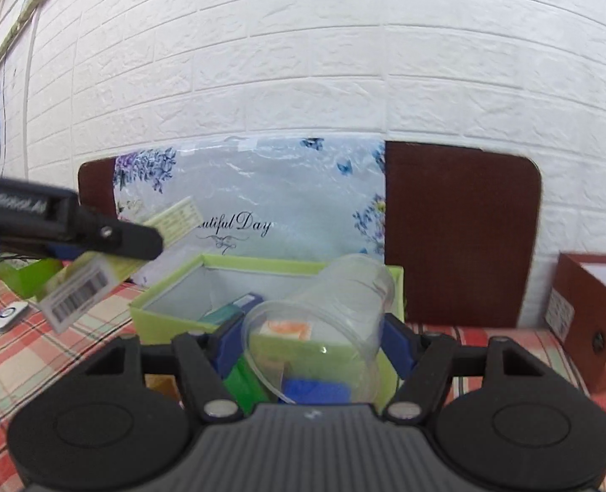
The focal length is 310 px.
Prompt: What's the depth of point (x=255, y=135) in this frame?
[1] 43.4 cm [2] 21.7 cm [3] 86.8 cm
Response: 1

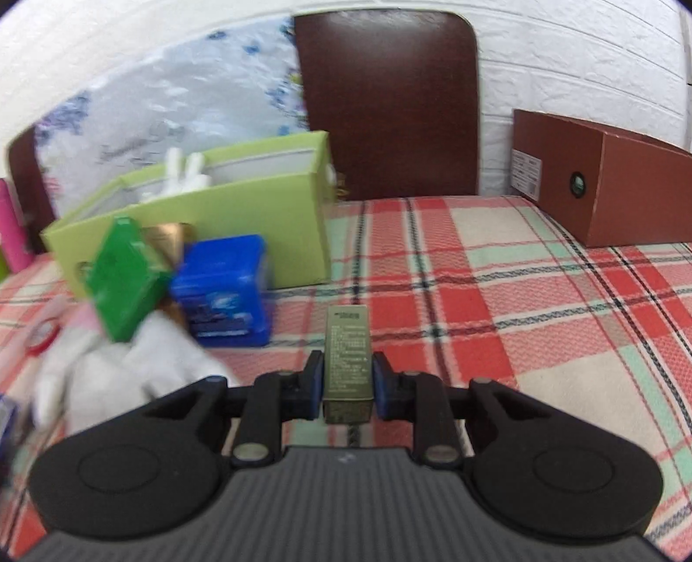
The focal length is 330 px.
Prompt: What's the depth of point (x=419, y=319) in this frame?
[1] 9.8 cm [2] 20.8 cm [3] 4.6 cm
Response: 2

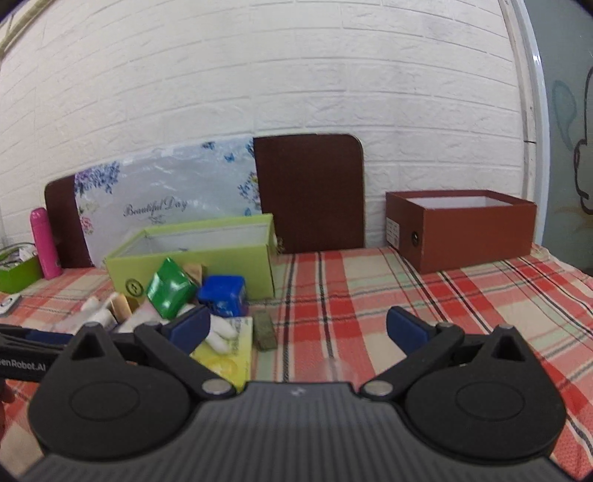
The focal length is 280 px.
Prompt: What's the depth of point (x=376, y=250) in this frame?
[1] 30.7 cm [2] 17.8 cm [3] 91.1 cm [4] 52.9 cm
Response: 4

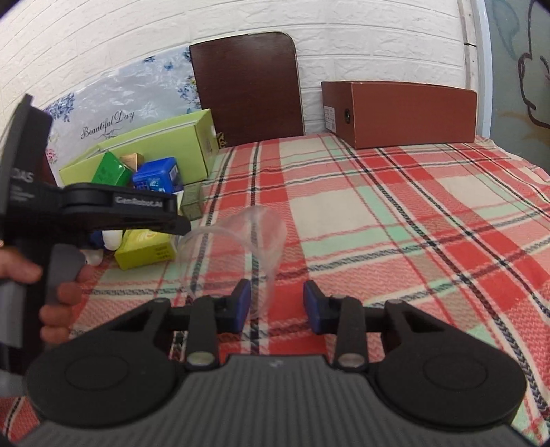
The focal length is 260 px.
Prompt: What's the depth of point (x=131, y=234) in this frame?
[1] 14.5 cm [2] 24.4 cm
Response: 2

